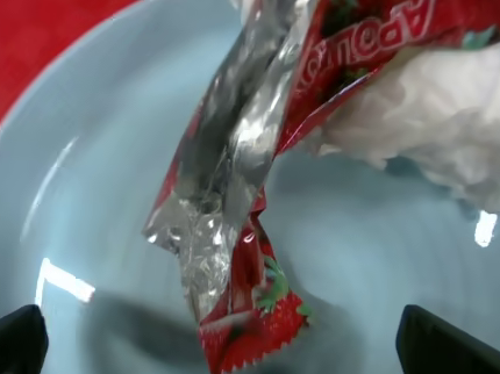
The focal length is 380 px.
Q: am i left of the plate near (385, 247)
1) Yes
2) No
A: 1) Yes
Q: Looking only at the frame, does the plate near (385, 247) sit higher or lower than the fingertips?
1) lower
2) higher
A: 2) higher
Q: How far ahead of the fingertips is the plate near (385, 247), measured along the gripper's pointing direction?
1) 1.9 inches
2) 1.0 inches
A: 2) 1.0 inches
